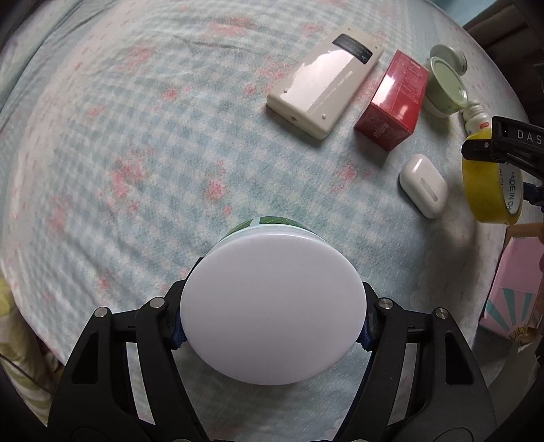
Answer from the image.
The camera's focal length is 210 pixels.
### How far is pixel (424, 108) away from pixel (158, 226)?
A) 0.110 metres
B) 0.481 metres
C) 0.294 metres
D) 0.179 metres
C

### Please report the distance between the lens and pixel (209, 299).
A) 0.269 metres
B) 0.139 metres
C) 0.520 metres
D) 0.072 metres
D

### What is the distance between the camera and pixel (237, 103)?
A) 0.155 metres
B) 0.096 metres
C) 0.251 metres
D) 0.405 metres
A

